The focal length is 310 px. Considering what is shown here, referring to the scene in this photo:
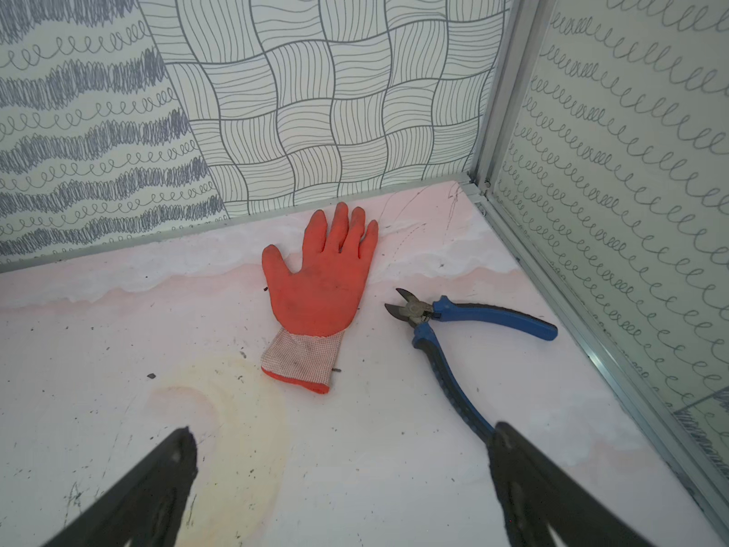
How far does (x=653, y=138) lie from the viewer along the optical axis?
28.0cm

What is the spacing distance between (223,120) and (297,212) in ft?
0.455

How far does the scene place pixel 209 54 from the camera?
11.96 inches

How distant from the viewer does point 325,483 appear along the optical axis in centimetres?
23.1

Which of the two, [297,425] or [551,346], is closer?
[297,425]

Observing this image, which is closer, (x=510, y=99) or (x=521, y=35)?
(x=521, y=35)

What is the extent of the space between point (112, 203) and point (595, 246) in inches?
23.18

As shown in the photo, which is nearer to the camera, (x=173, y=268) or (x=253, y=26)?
(x=253, y=26)

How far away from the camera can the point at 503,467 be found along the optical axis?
0.302 ft

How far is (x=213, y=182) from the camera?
0.398m

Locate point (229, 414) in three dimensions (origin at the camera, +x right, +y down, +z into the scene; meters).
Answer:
(-0.119, 0.115, 0.261)

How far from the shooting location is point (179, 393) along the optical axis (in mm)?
271

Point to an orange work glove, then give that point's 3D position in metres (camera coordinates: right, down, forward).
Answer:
(320, 284), at (-0.048, 0.010, 0.322)

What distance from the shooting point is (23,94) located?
0.914ft

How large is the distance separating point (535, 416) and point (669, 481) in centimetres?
8.5

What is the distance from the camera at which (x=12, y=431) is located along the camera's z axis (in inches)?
9.76

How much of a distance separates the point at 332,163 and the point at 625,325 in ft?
1.234

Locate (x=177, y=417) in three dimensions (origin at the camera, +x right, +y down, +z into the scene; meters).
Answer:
(-0.167, 0.118, 0.258)
